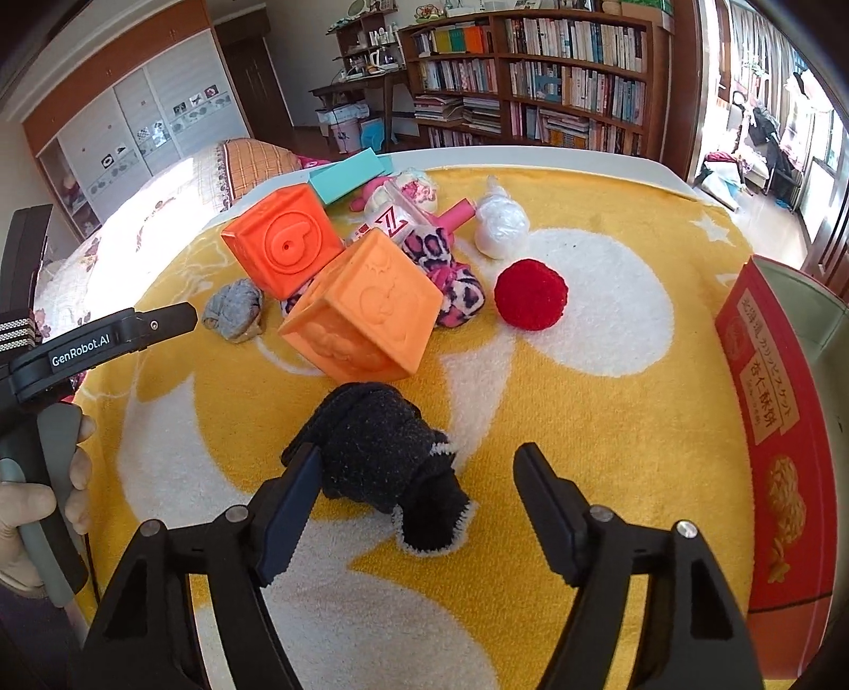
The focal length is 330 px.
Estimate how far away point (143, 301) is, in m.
0.328
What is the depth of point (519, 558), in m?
0.110
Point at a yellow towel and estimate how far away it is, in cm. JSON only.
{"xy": [626, 396], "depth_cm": 14.5}
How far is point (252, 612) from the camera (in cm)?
4.2
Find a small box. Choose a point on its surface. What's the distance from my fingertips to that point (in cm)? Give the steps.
Where the fingertips would meet: pixel (420, 452), depth ≈ 12.9 cm
Small box: pixel (364, 322), depth ≈ 13.3 cm
Ahead = object depth - fingertip depth = 13.3 - 12.9 = 0.4 cm
Right of the fingertips ≈ -2.3 cm
Down from the fingertips ≈ -5.3 cm
Total distance = √(ahead² + right² + down²) = √(0.4² + (-2.3)² + (-5.3)²) = 5.8 cm
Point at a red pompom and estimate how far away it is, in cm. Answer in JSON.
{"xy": [531, 293], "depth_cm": 16.3}
